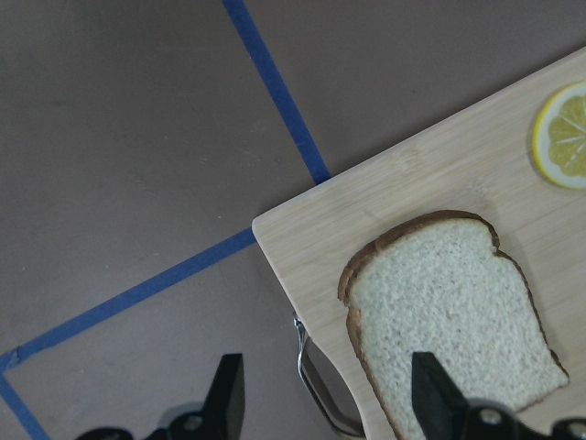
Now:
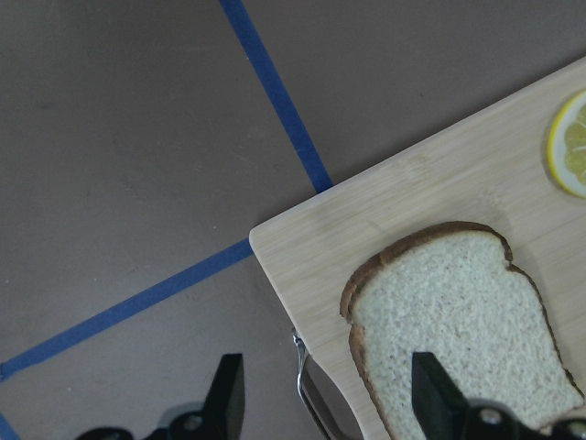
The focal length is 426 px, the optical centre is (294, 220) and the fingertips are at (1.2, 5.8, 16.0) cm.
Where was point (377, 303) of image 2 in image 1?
[373, 287]
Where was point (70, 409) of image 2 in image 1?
[83, 390]
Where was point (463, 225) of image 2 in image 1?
[453, 214]
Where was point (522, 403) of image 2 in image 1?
[510, 382]
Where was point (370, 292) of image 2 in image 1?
[366, 277]
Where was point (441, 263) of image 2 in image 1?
[432, 249]
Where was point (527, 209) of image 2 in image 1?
[514, 198]
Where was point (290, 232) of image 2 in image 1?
[291, 220]
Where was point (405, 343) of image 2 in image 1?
[399, 325]
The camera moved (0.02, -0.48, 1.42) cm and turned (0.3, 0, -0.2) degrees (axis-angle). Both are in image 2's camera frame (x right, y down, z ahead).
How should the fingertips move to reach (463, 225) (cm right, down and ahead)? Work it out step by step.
Same point in image 1: (453, 214)
Lens distortion: small
Corrected for the turn = (453, 214) rotated by (-0.3, 0, 0.2) degrees = (453, 217)
Shift in x = 453 − 463 = -10 px
Pixels from centre = 453 − 294 = 159 px
Depth = (focal length × move right − pixels from centre × move ahead) ÷ shift = (426 × 0.02 − 159 × 1.42) ÷ (-10) = (8.52 − 225.78) ÷ (-10) = -217.26 ÷ (-10) = 21.7 cm
Right of the camera = (x − centre x) × depth ÷ focal length = (463 − 294) × 21.7 ÷ 426 = 8.6 cm
Down from the camera = (y − centre y) × depth ÷ focal length = (225 − 220) × 21.7 ÷ 426 = 0.3 cm
From the fingertips = (right, down, depth) − fingertips = (8.6, 0.3, 21.7) − (1.2, 5.8, 16.0) = (7.4, -5.5, 5.7) cm
Between the fingers? no
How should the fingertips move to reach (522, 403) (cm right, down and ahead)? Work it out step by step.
Same point in image 1: (510, 382)
Lens distortion: small
Corrected for the turn = (510, 382) rotated by (-0.3, 0, 0.2) degrees = (510, 385)
Shift in y = 385 − 403 = -18 px
Pixels from centre = 385 − 220 = 165 px
Depth = (focal length × move down − pixels from centre × move ahead) ÷ shift = (426 × (-0.48) − 165 × 1.42) ÷ (-18) = (-204.48 − 234.3) ÷ (-18) = -438.78 ÷ (-18) = 24.4 cm
Right of the camera = (x − centre x) × depth ÷ focal length = (522 − 294) × 24.4 ÷ 426 = 13.1 cm
Down from the camera = (y − centre y) × depth ÷ focal length = (403 − 220) × 24.4 ÷ 426 = 10.5 cm
From the fingertips = (right, down, depth) − fingertips = (13.1, 10.5, 24.4) − (1.2, 5.8, 16.0) = (11.9, 4.7, 8.4) cm
Between the fingers? no
